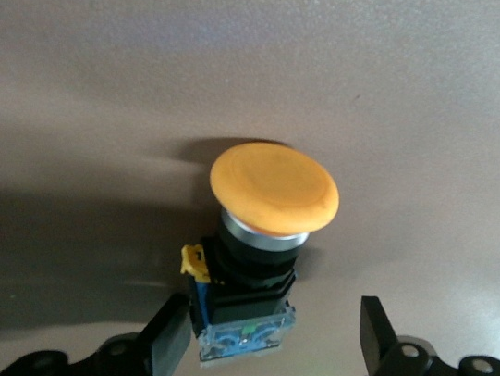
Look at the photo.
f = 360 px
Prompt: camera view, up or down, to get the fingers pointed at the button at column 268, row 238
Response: up

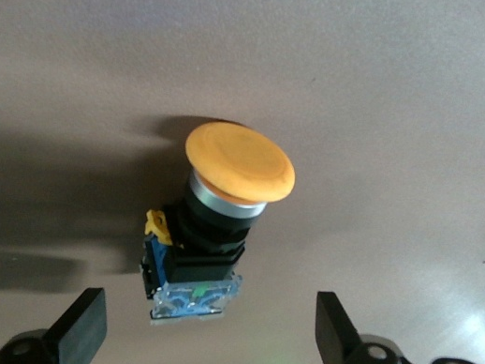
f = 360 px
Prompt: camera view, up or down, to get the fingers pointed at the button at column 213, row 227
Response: up

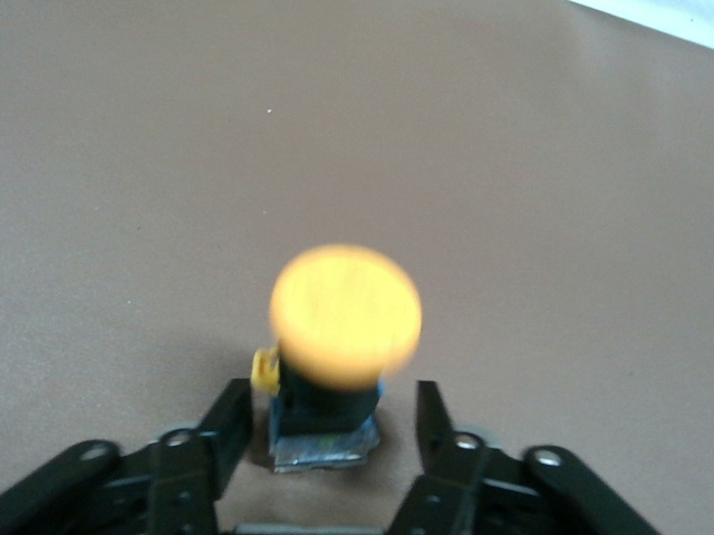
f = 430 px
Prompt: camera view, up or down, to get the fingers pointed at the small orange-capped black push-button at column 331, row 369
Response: up

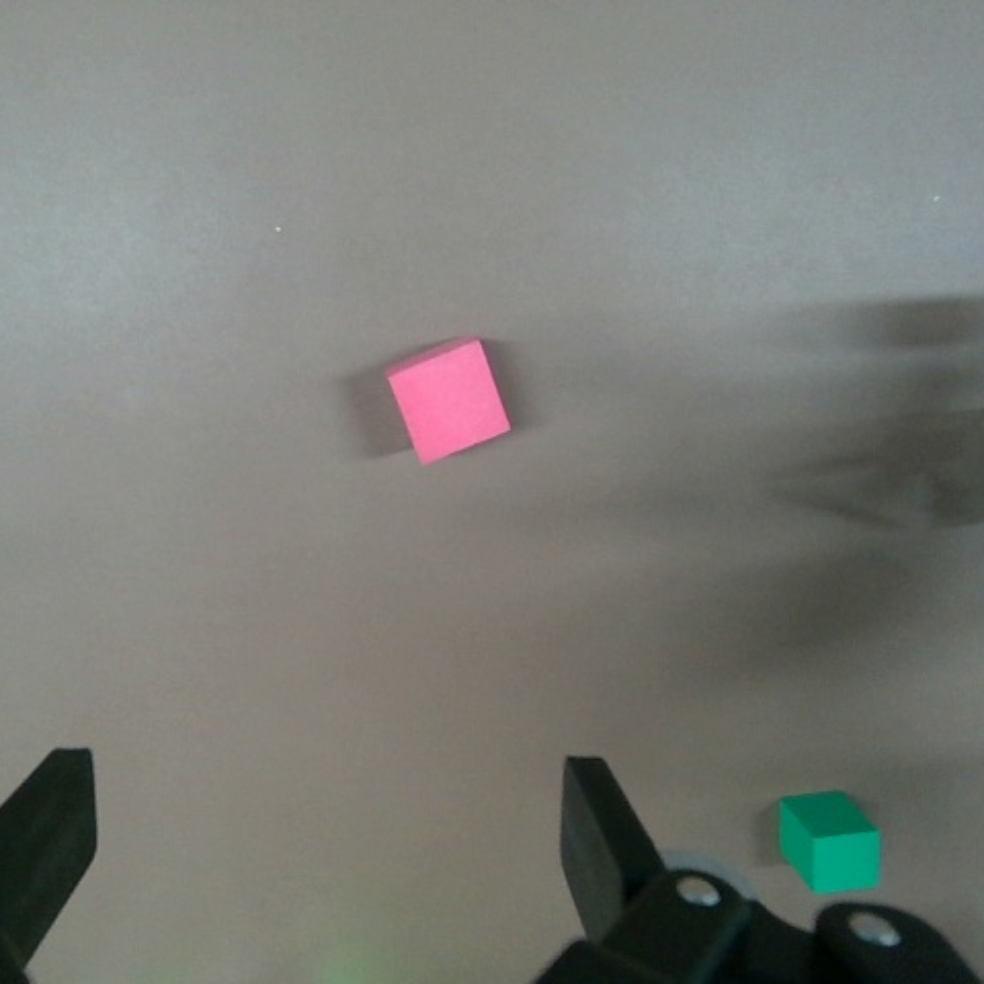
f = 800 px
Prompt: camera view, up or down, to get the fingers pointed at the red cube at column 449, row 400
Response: up

